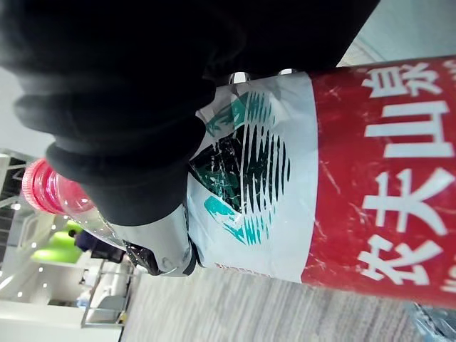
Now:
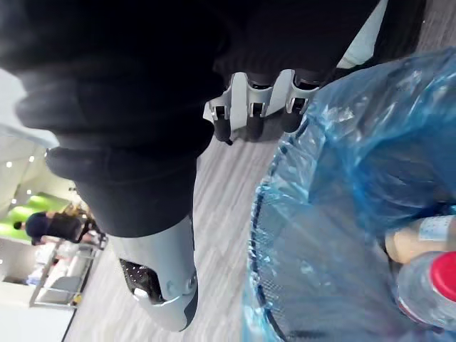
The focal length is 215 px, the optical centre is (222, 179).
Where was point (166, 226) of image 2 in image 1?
on the gripper
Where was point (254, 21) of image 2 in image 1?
on the gripper
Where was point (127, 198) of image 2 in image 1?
on the gripper
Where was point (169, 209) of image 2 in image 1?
on the gripper
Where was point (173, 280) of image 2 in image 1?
on the gripper
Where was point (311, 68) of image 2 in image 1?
on the gripper
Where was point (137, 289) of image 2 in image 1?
on the gripper
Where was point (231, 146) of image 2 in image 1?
hidden
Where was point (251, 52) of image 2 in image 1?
on the gripper
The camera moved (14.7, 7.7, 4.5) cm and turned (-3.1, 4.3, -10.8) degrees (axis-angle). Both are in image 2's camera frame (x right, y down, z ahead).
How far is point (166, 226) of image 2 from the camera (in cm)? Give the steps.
Match in image 1: it moves with the camera, so can't triangulate
Estimated depth ≈ 6.2 cm
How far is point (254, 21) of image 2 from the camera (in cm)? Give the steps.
Match in image 1: it moves with the camera, so can't triangulate
Estimated depth ≈ 5.1 cm
